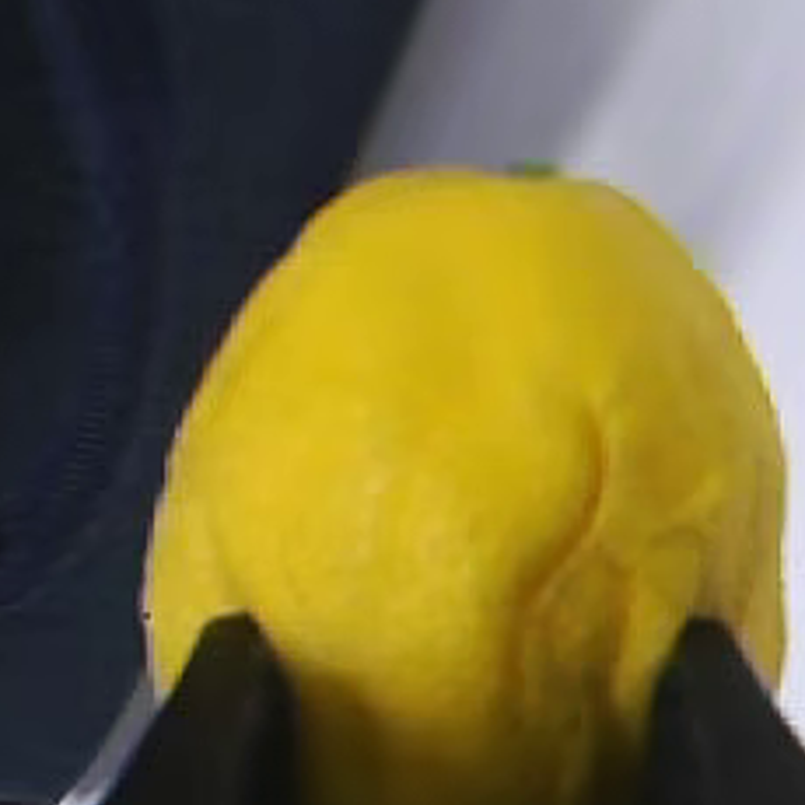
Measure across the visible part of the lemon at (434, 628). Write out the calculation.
Actual span ≈ 4.5 cm
Edge pixels: (152, 628), (782, 628)
Apparent span = 782 − 152 = 630 px
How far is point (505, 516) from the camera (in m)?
0.103
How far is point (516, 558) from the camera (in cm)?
10.3
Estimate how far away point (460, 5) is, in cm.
32.8
